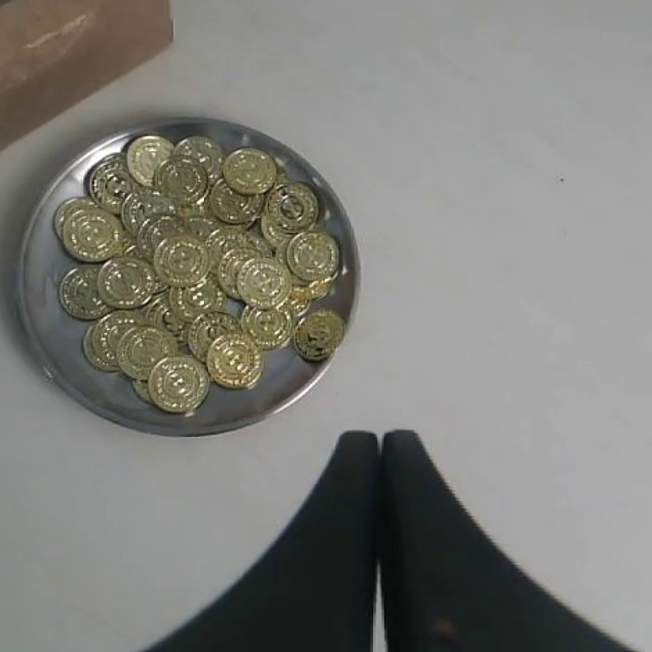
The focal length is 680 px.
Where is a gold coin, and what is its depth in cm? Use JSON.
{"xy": [319, 332], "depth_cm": 42.8}
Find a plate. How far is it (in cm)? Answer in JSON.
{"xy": [54, 333], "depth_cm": 40.2}
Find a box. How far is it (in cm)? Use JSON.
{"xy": [21, 52], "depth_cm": 37.6}
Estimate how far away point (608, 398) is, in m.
0.463
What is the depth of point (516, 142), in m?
0.509
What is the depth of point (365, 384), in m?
0.434
